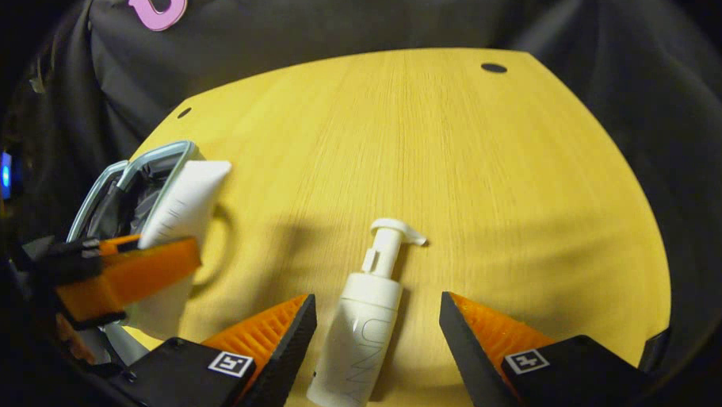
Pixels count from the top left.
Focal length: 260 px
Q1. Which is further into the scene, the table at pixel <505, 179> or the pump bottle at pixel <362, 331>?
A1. table

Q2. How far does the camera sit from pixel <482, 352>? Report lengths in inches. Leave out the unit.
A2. 3.2

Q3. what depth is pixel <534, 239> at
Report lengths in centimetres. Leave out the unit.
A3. 20.7

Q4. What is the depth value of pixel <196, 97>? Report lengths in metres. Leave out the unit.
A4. 0.702

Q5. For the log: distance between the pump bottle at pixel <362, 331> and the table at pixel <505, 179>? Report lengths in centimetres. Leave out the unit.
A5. 23.3

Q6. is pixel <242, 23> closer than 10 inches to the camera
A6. Nope

